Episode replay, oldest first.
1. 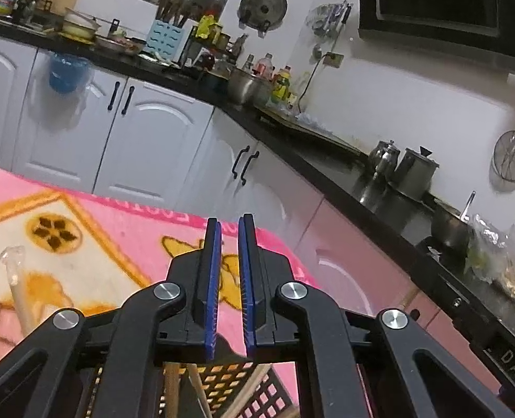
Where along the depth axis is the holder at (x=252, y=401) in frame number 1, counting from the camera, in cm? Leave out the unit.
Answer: 23.9
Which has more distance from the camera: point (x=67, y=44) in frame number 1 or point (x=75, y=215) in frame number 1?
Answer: point (x=67, y=44) in frame number 1
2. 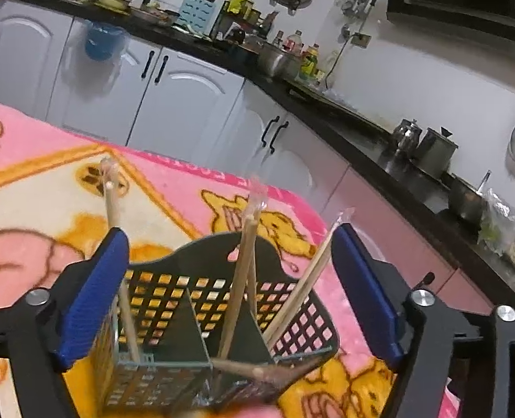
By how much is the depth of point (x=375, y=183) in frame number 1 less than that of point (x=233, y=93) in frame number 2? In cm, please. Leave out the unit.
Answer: 45.5
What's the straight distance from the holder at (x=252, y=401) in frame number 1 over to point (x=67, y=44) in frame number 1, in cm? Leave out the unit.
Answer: 129.3
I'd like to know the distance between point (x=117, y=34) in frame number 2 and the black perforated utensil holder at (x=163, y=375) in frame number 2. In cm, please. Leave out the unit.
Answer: 123.6
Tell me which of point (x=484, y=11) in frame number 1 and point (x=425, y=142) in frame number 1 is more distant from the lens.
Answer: point (x=425, y=142) in frame number 1
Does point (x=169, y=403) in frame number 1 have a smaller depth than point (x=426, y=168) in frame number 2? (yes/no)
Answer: Yes.
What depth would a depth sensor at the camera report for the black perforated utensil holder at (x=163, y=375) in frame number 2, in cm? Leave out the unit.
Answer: 18.1
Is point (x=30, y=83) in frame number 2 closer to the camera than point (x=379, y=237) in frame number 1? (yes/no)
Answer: No.
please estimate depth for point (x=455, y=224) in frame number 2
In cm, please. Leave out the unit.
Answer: 54.6
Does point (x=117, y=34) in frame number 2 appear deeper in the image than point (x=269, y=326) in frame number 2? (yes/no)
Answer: Yes.
